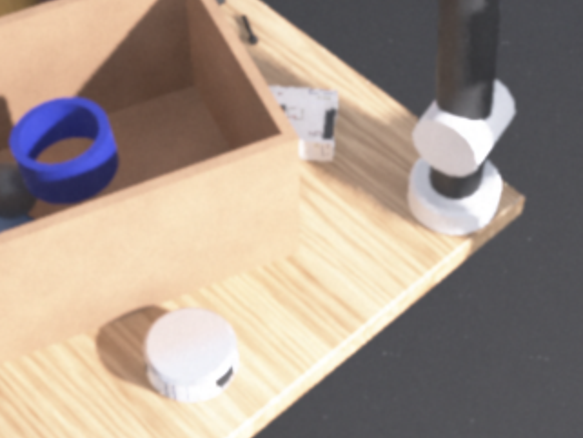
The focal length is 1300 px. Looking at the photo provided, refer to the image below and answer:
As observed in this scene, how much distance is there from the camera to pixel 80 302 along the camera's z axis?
1.184 metres

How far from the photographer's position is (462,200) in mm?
1271

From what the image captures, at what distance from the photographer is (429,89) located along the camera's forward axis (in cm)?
261.9

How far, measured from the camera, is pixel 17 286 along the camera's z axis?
1126 millimetres

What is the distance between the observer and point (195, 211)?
1156mm

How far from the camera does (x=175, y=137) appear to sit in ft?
4.480

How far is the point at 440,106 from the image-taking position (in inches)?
46.75

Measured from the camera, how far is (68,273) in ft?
3.751

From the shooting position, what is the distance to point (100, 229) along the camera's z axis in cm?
111.8
